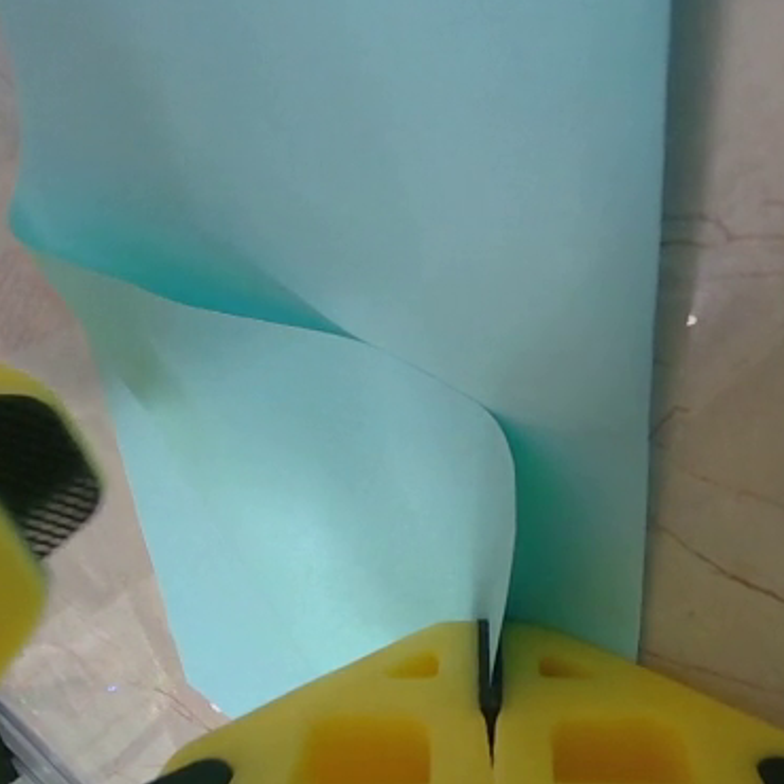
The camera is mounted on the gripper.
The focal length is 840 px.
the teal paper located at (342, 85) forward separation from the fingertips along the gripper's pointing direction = 1 centimetre
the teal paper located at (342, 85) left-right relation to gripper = Left
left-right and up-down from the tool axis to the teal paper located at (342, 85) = Left: 1.4 cm, up: 6.1 cm
